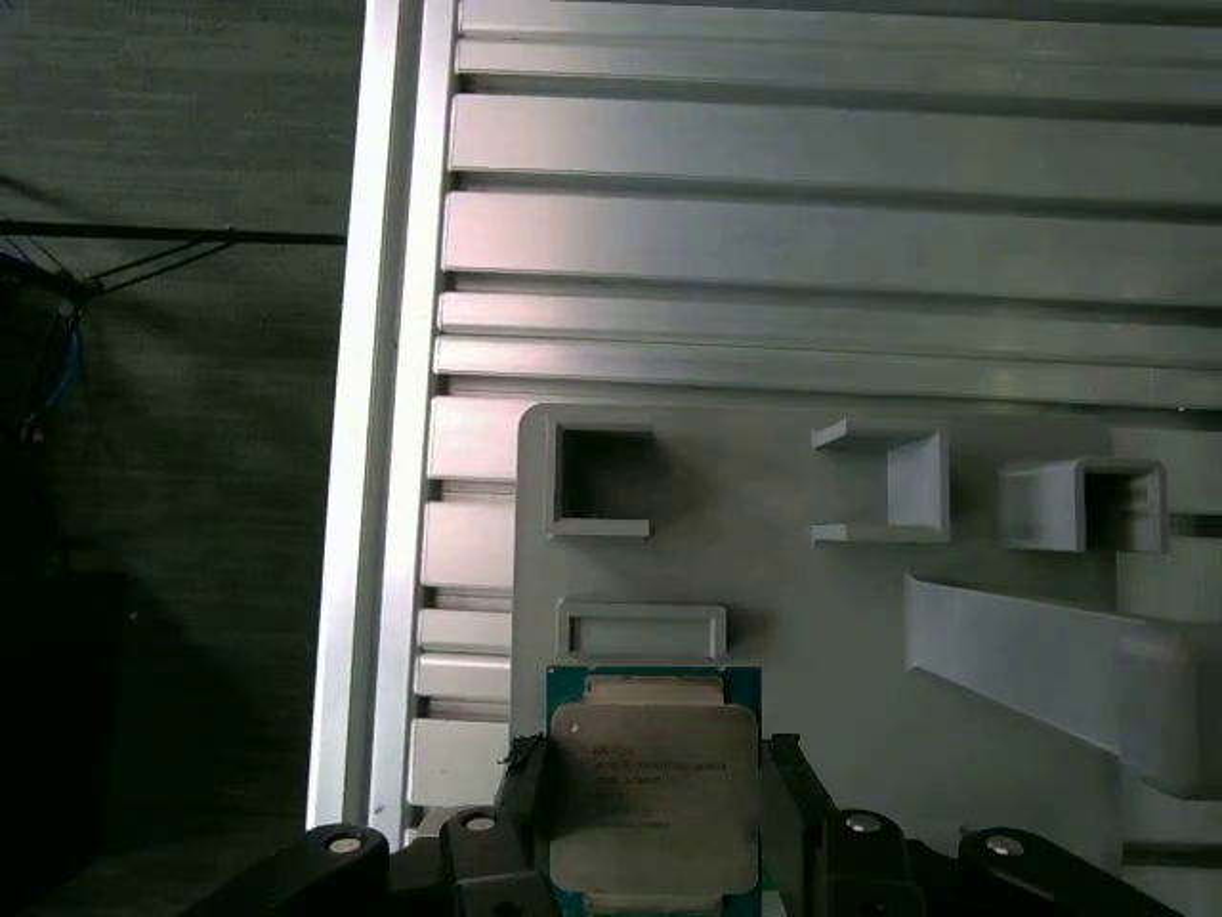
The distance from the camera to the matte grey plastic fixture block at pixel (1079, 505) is 9.1 inches.
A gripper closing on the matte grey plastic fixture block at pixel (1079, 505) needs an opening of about 1.1 inches.
